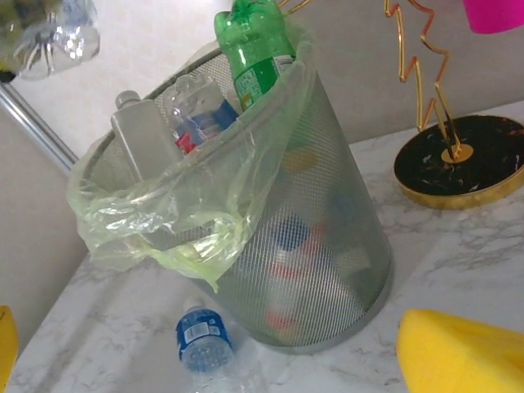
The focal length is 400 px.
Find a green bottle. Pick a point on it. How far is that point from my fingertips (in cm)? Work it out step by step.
Where the fingertips would meet: at (207, 329), depth ≈ 9.3 cm
Green bottle: at (258, 50), depth ≈ 33.9 cm
Ahead = object depth − fingertip depth = 33.9 − 9.3 = 24.6 cm
Right of the fingertips ≈ 4.5 cm
Down from the fingertips ≈ -14.2 cm
Straight-line distance = √(ahead² + right² + down²) = √(24.6² + 4.5² + (-14.2)²) = 28.8 cm
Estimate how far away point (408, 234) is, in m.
0.48
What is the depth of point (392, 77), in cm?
60.1
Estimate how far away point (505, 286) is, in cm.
37.5
